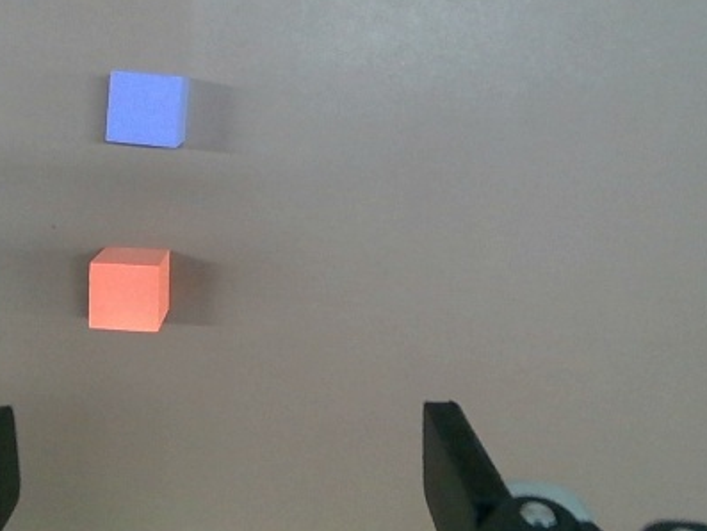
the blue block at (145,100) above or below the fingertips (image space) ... above
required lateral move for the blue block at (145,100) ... left
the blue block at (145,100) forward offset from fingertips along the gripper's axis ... 42.2 centimetres
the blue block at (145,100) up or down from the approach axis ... up
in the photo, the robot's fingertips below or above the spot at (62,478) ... above
